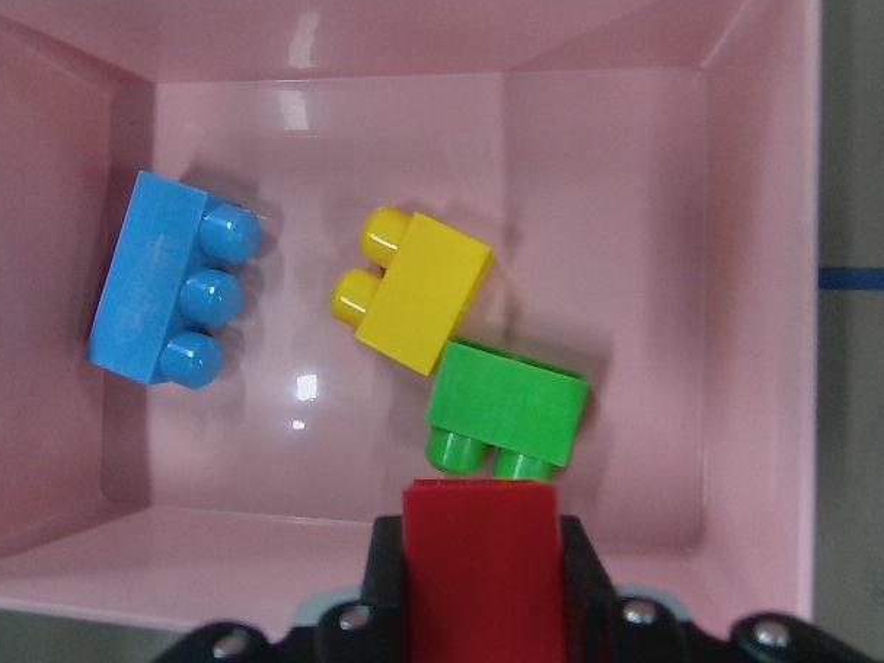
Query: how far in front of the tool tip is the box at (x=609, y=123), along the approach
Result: Counting only the direction the gripper points, the box at (x=609, y=123) is ahead of the jaw tips by 16.9 cm.
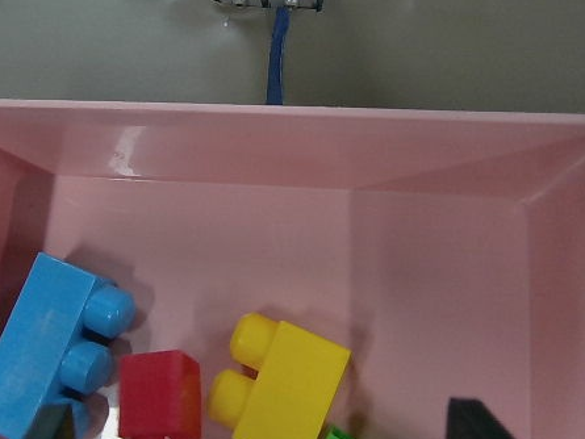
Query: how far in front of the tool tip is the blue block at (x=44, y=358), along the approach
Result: Counting only the direction the gripper points, the blue block at (x=44, y=358) is ahead of the jaw tips by 15.5 cm.
